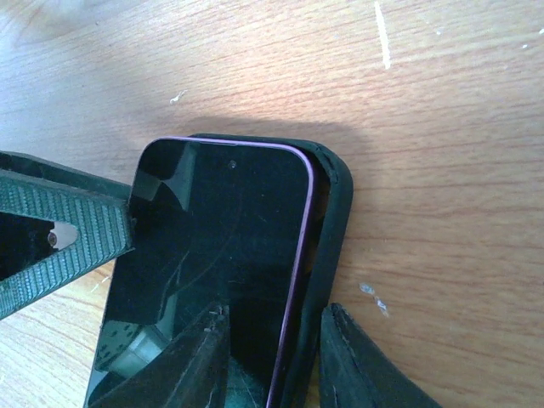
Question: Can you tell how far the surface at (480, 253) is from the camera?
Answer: Approx. 3.2 inches

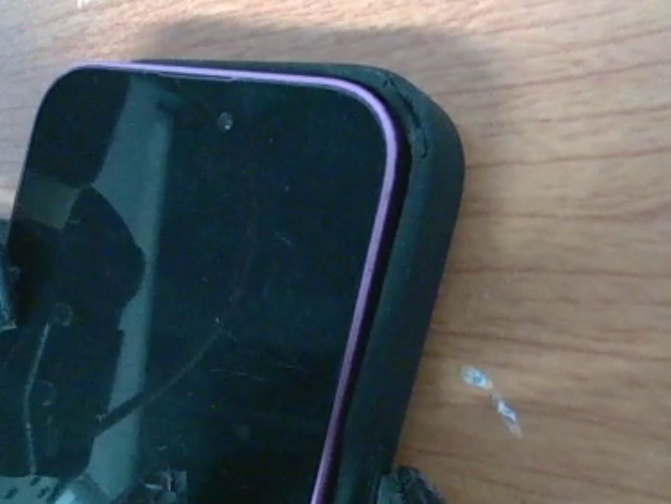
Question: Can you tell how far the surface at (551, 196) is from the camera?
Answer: Approx. 3.7 inches

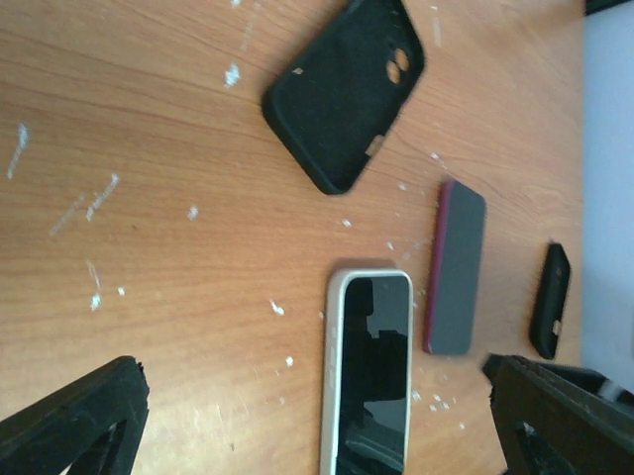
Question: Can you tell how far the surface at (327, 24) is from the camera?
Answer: Approx. 9.2 inches

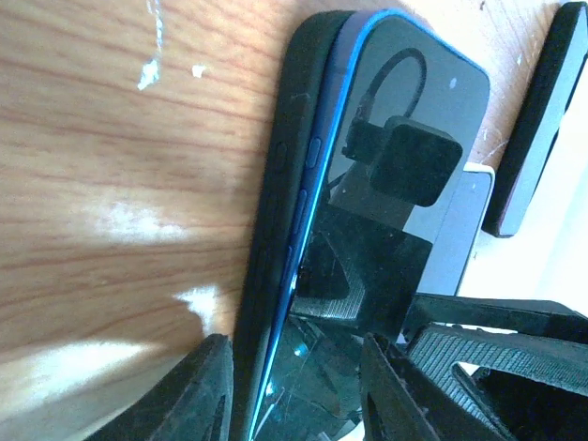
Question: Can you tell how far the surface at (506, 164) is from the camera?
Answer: Approx. 9.3 inches

